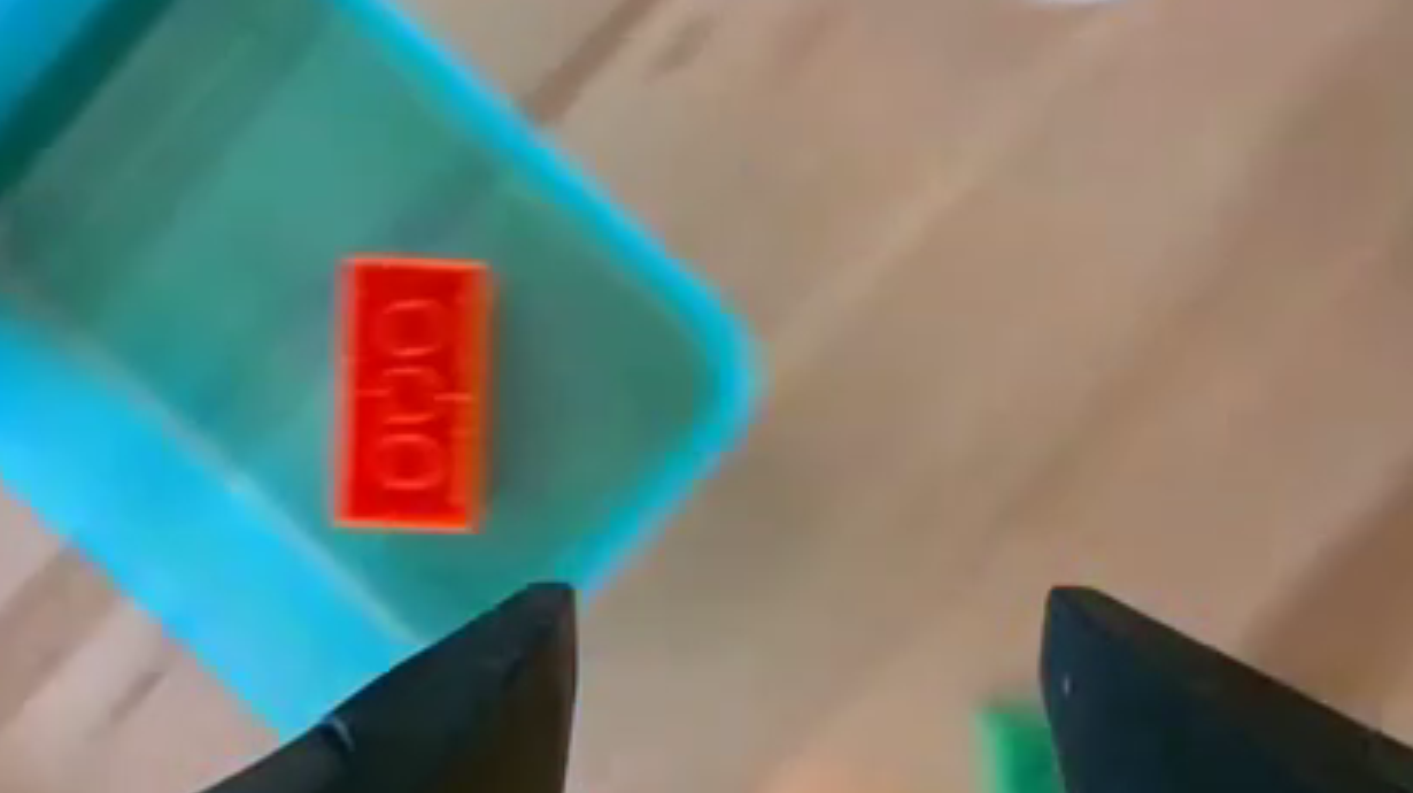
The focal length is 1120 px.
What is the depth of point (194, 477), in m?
0.291
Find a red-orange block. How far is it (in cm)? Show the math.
Location: (411, 298)
Endpoints: (409, 529), (414, 260)
Span in pixels = √((414 - 409)² + (529 - 260)²) = 269 px
Actual span ≈ 6.4 cm
Depth = focal length · actual span / span in pixels = 1120 · 6.4 / 269 = 26.6 cm
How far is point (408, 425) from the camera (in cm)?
26.9
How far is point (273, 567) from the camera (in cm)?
29.1
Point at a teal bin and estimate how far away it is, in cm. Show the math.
Location: (136, 115)
Endpoints: (39, 513), (444, 56)
Span in pixels = √((444 - 39)² + (513 - 56)²) = 611 px
Actual span ≈ 14.4 cm
Depth = focal length · actual span / span in pixels = 1120 · 14.4 / 611 = 26.4 cm
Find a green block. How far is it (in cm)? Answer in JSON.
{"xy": [1021, 780], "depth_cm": 29.0}
